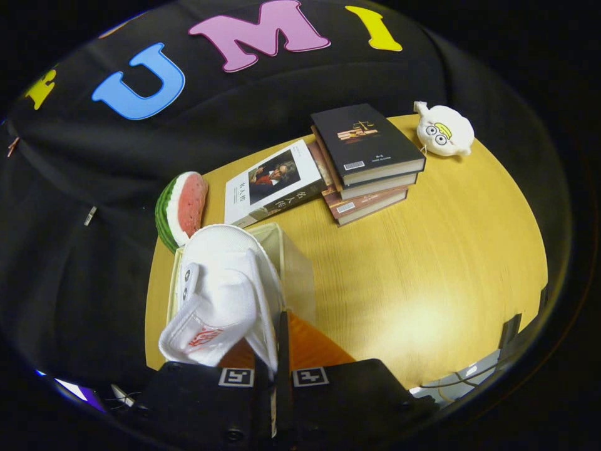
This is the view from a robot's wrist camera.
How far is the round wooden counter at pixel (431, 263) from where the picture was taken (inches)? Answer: Roughly 12.5 in from the viewpoint.
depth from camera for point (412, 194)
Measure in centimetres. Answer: It's about 40.1 cm away.
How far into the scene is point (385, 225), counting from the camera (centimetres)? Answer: It's 38.8 cm away.
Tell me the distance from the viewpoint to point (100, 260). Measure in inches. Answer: About 24.6 in from the camera.
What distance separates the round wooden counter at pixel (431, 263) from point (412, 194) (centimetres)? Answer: About 17.5 cm apart.
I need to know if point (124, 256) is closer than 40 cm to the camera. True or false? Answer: False.
